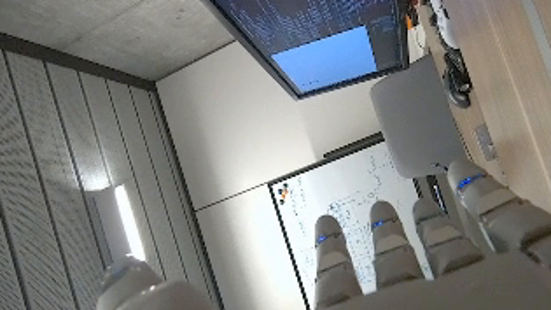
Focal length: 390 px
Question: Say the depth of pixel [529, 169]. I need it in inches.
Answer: 16.2 inches

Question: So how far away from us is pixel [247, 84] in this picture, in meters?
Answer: 2.539 meters

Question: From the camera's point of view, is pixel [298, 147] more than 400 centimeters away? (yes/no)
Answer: No

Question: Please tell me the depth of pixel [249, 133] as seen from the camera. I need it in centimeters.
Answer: 251.0 centimeters

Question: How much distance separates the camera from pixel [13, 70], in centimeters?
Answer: 179.5 centimeters

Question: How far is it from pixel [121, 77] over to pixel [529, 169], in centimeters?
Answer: 243.4 centimeters

